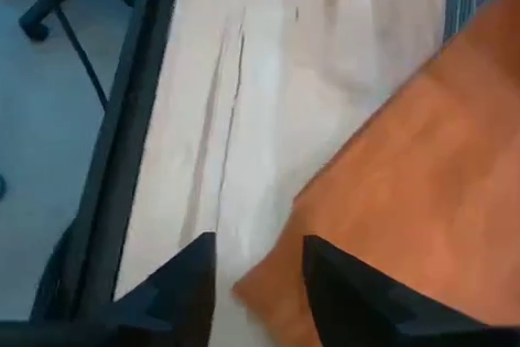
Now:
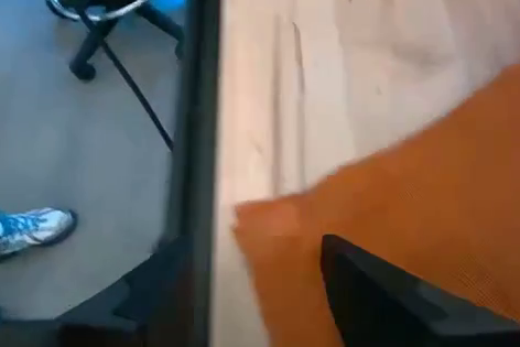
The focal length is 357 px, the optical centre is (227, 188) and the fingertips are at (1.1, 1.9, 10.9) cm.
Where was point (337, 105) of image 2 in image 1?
[267, 119]
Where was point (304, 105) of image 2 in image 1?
[236, 113]
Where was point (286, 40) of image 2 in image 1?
[232, 45]
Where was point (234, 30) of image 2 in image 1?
[182, 24]
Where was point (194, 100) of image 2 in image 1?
[132, 87]
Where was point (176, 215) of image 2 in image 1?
[93, 202]
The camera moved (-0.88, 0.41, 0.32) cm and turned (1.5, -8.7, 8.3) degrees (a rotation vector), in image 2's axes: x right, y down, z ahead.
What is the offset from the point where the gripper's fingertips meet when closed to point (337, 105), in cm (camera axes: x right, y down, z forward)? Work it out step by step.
Same point in image 1: (267, 119)
Lens distortion: small
Corrected for the turn = (267, 119) rotated by (-1.5, 8.7, -8.3) degrees = (313, 118)
Shift in x = 313 - 337 = -24 px
Pixels from centre = 313 - 227 = 86 px
Depth = (focal length · move right - pixels from centre · move ahead) / shift = (357 · (-0.88) - 86 · 0.32) / (-24) = (-314.16 - 27.52) / (-24) = -341.68 / (-24) = 14.2 cm
Right of the camera = (x - centre x) · depth / focal length = (337 - 227) · 14.2 / 357 = 4.4 cm
Down from the camera = (y - centre y) · depth / focal length = (105 - 188) · 14.2 / 357 = -3.3 cm
From the fingertips = (right, down, depth) - fingertips = (4.4, -3.3, 14.2) - (1.1, 1.9, 10.9) = (3.3, -5.2, 3.3) cm
Is that point where the fingertips would close? no
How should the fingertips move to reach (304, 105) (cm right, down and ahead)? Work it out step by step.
Same point in image 1: (236, 113)
Lens distortion: small
Corrected for the turn = (236, 113) rotated by (-1.5, 8.7, -8.3) degrees = (280, 117)
Shift in x = 280 - 304 = -24 px
Pixels from centre = 280 - 227 = 53 px
Depth = (focal length · move right - pixels from centre · move ahead) / shift = (357 · (-0.88) - 53 · 0.32) / (-24) = (-314.16 - 16.96) / (-24) = -331.12 / (-24) = 13.8 cm
Right of the camera = (x - centre x) · depth / focal length = (304 - 227) · 13.8 / 357 = 3.0 cm
Down from the camera = (y - centre y) · depth / focal length = (105 - 188) · 13.8 / 357 = -3.2 cm
From the fingertips = (right, down, depth) - fingertips = (3.0, -3.2, 13.8) - (1.1, 1.9, 10.9) = (1.9, -5.1, 2.9) cm
Is that point where the fingertips would close? no
